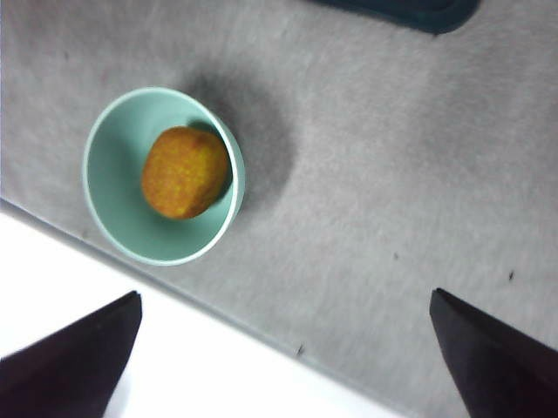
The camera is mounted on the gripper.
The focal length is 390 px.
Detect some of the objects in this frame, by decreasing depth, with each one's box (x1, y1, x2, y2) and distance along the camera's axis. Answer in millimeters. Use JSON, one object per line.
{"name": "mint green bowl", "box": [83, 87, 245, 266], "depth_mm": 296}
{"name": "orange brown potato", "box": [141, 126, 229, 219], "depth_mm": 274}

